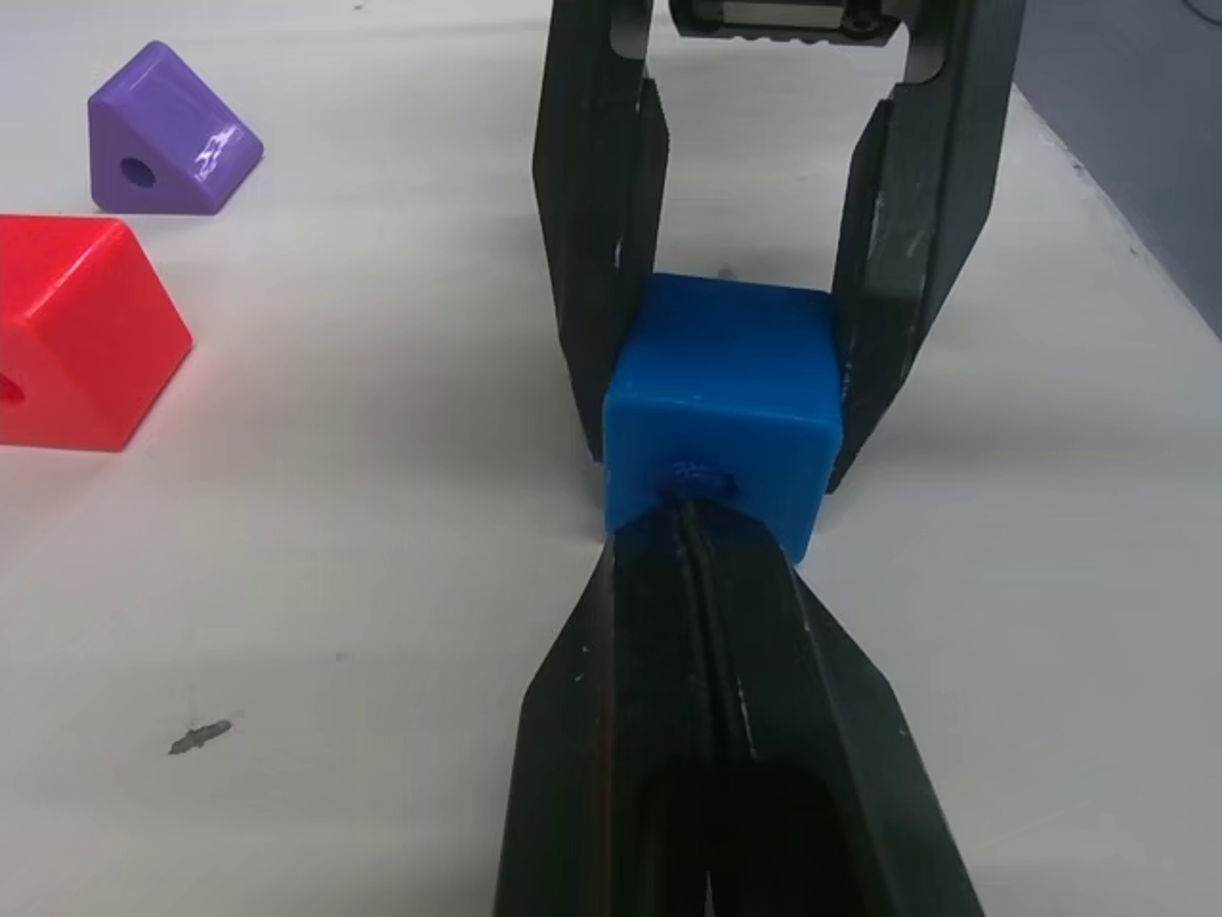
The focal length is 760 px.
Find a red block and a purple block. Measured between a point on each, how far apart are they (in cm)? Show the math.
Red block: pixel (96, 339), depth: about 12.3 cm
Purple block: pixel (172, 151), depth: about 16.9 cm
Gap in the image plane: about 5.2 cm
Depth gap = 16.9 - 12.3 = 4.6 cm
Total distance = sqrt(gap in the image plane^2 + depth gap^2) = sqrt(5.2^2 + 4.6^2) = 6.9 cm
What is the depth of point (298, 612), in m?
0.108
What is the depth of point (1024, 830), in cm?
8.6
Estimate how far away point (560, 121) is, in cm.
10.0
